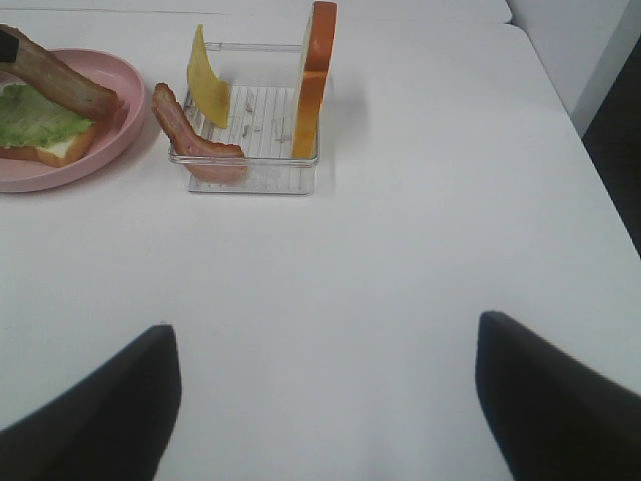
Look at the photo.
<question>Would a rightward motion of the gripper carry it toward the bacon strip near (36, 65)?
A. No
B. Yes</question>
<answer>A. No</answer>
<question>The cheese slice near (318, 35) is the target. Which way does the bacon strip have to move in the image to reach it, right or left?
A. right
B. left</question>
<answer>A. right</answer>
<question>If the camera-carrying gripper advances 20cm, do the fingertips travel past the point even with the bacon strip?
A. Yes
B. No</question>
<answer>B. No</answer>
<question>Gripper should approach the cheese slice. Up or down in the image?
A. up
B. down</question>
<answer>A. up</answer>
